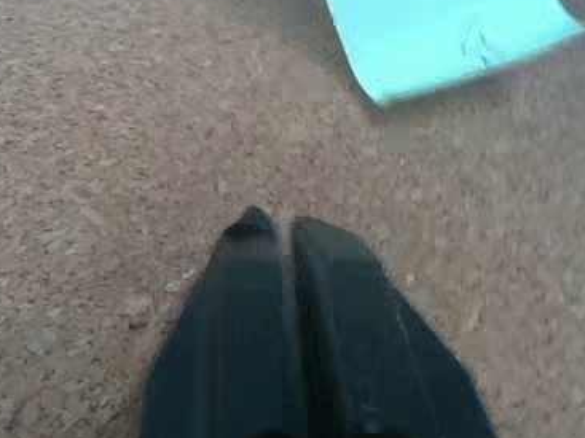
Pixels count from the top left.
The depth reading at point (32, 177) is 11 cm.
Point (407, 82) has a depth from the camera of 15 cm.
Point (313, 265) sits 9 cm from the camera.
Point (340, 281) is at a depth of 8 cm.
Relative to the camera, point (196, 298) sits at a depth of 8 cm.
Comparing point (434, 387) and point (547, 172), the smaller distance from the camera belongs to point (434, 387).
